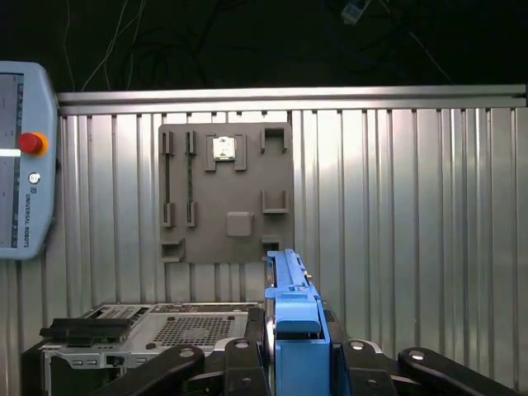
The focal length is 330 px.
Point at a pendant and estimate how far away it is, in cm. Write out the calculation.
Position in the image: (25, 157)
Edge pixels: (29, 62), (29, 259)
Size in pixels = 259 - 62 = 197 px
Real size ≈ 29.5 cm
Depth = focal length · real size / size in pixels = 330 · 29.5 / 197 = 49.4 cm
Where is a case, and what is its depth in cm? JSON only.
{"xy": [143, 337], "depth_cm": 38.5}
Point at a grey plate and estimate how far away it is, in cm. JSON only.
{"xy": [227, 194], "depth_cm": 51.1}
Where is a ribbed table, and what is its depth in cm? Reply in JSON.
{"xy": [412, 206], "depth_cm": 52.2}
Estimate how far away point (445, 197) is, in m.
0.523
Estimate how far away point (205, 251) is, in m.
0.512
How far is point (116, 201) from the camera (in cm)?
51.9
